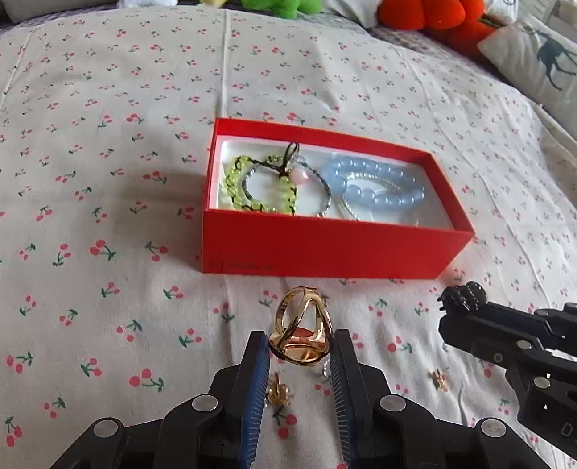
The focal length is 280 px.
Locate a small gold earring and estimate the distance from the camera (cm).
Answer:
(281, 392), 16.3 cm

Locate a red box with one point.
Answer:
(325, 247)

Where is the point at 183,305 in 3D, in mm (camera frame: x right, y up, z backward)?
(-61, -40, -180)

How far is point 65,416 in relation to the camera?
0.403 ft

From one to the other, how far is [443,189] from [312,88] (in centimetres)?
21.4

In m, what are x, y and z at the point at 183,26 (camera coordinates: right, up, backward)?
(-0.147, 0.287, -0.367)

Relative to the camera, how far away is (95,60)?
31.5 cm

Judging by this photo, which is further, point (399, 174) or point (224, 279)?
point (399, 174)

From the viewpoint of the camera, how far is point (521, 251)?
0.908 ft

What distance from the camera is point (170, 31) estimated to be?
359 mm

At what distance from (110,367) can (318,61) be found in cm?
40.8

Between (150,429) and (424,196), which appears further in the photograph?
(424,196)

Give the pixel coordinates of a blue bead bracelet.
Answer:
[374, 184]

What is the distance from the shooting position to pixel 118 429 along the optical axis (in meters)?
0.064

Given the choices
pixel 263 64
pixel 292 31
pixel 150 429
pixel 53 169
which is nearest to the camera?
pixel 150 429

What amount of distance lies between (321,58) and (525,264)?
35.4 centimetres

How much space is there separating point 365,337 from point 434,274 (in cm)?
8.1

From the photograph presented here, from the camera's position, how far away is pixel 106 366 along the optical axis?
0.147 m

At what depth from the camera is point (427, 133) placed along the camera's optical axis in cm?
38.7

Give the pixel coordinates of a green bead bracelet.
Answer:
[258, 187]

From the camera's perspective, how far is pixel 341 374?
0.298 ft
